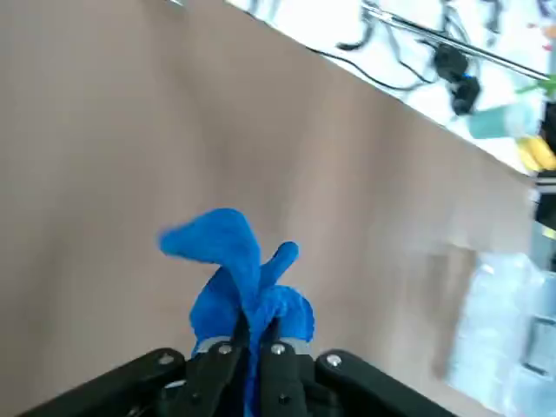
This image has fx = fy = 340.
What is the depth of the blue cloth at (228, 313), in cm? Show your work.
Physical size ≈ 4.5 cm
Endpoints: (191, 325), (297, 292)
Size in pixels = √((297 − 191)² + (325 − 292)²) = 111 px
Distance = focal length × physical size ÷ size in pixels = 340 × 4.5 ÷ 111 = 13.8 cm
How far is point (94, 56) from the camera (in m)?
0.359
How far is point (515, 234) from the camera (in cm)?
101.8
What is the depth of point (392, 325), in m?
0.687
